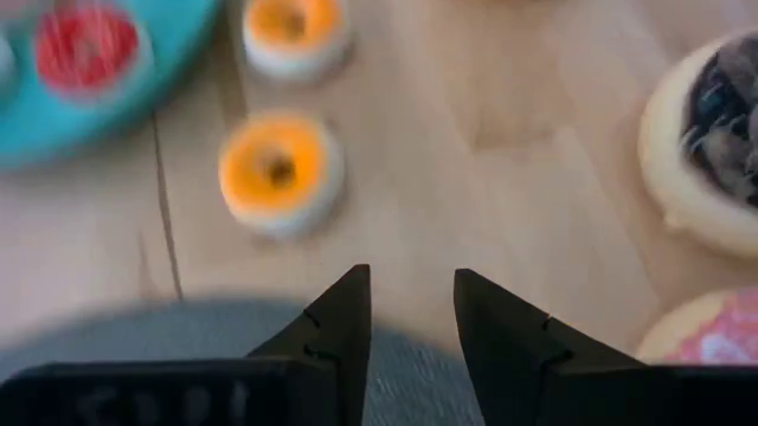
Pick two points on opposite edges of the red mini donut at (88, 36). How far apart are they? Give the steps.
Real size ≈ 4.9 cm
Opposite edges: (36, 56), (139, 45)
Size in the image = √((139 − 36)² + (56 − 45)²) = 104 px
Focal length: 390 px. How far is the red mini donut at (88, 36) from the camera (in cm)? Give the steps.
Distance = focal length × real size / size in the image = 390 × 4.9 / 104 = 18.4 cm
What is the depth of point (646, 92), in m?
0.177
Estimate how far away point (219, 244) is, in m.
0.175
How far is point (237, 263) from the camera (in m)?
0.171
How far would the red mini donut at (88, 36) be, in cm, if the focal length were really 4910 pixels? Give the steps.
Distance = focal length × real size / size in the image = 4910 × 4.9 / 104 = 231.3 cm
